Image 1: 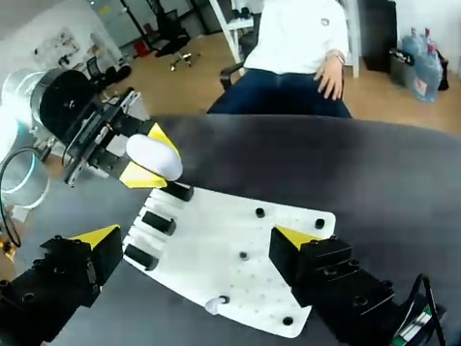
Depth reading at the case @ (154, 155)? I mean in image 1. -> Approx. 6.4 in.
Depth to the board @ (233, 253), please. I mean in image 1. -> Approx. 9.8 in.
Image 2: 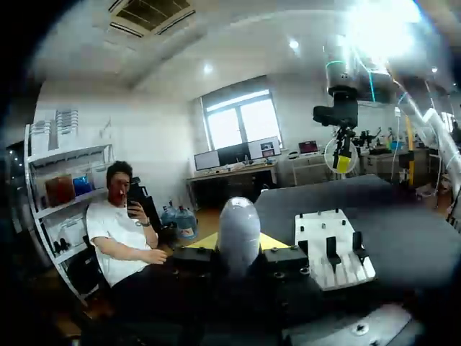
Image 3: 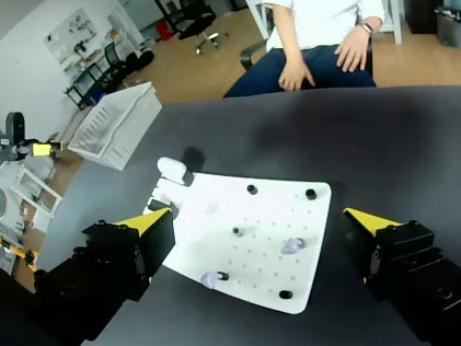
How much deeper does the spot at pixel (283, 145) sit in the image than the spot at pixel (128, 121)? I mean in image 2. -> Approx. 39.9 in.
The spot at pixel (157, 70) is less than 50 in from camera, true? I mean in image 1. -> No.
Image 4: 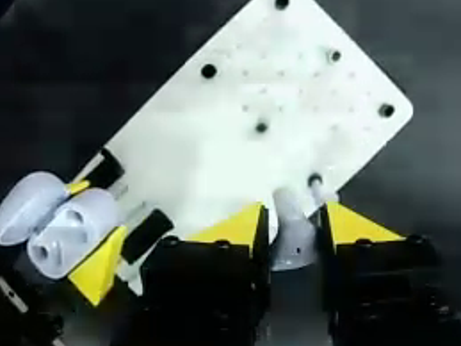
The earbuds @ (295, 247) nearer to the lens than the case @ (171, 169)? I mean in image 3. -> Yes.
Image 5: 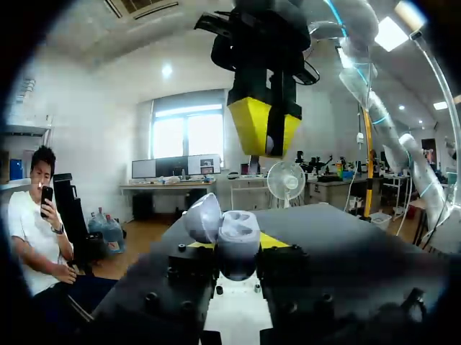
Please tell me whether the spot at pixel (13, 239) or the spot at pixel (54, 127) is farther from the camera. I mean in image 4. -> The spot at pixel (54, 127).
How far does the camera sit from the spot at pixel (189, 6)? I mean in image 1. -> Approx. 112.2 in.
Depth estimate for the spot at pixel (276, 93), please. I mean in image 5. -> Approx. 4.4 in.
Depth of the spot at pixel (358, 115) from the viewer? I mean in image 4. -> Approx. 11.2 in.
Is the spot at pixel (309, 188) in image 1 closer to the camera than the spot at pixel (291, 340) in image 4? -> Yes.
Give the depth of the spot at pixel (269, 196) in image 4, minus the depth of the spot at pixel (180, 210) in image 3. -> -2.1 in.
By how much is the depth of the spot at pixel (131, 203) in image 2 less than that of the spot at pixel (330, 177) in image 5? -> 34.6 in.
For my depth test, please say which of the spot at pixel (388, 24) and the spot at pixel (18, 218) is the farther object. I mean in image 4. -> The spot at pixel (388, 24).
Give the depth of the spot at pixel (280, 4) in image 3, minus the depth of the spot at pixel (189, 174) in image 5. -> -69.2 in.
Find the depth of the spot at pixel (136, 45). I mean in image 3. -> Approx. 164.2 in.
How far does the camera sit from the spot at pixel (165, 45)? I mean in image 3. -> Approx. 157.1 in.
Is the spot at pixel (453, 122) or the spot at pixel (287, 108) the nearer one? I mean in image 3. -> The spot at pixel (453, 122).
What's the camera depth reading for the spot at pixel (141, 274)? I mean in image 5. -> Approx. 8.3 in.
